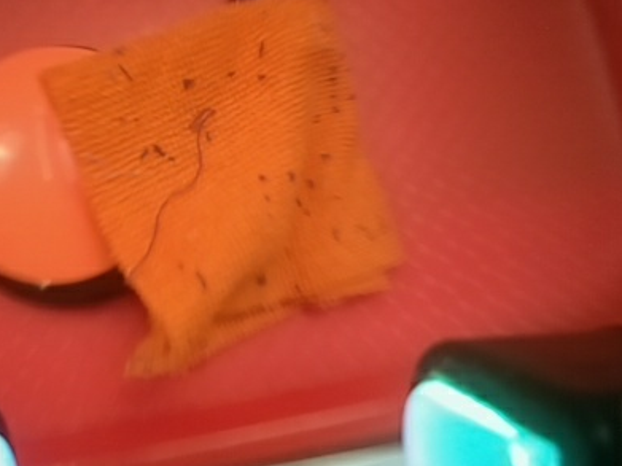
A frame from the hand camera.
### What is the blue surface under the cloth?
The surface is red, not blue.

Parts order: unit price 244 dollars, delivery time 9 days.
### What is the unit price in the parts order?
The unit price is 244 dollars.

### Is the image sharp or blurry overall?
Somewhat blurry and soft

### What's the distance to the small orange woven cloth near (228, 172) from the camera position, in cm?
Approximately 15cm

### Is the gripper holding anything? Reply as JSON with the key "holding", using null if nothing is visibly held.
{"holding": null}

